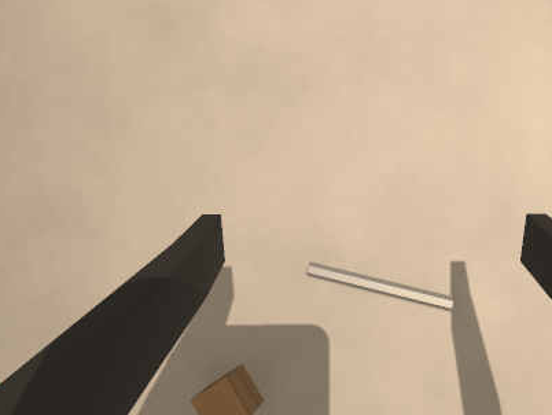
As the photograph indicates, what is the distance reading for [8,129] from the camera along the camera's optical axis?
1.019ft

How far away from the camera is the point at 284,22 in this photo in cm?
26.2

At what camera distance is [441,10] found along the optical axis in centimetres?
23.8

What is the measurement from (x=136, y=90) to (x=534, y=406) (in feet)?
0.89

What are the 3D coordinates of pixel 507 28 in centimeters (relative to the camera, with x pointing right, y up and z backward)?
(11.7, 9.1, -22.8)

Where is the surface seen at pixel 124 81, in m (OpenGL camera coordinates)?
(-0.086, 0.073, -0.289)

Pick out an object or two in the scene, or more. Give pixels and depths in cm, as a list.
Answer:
- cube [227, 401]: 24.2 cm

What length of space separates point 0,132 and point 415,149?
24.8cm

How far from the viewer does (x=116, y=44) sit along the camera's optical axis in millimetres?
291

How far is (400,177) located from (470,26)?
3.34 inches

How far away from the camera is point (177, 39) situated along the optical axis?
28.0 cm

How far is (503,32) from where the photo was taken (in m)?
0.23

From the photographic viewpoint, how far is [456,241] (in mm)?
233

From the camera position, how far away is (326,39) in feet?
0.84
